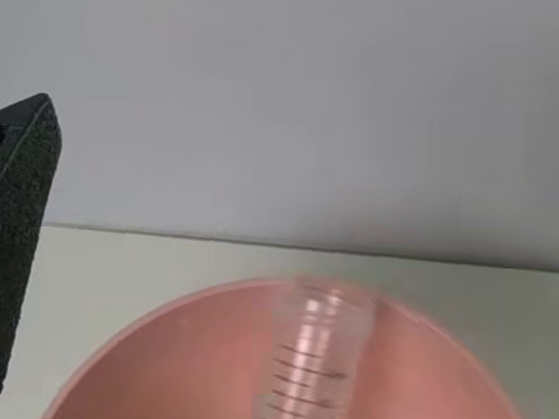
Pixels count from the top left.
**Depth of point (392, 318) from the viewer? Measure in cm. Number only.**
27.4

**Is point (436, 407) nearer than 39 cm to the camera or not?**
yes

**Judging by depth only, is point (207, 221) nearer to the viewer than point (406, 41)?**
no

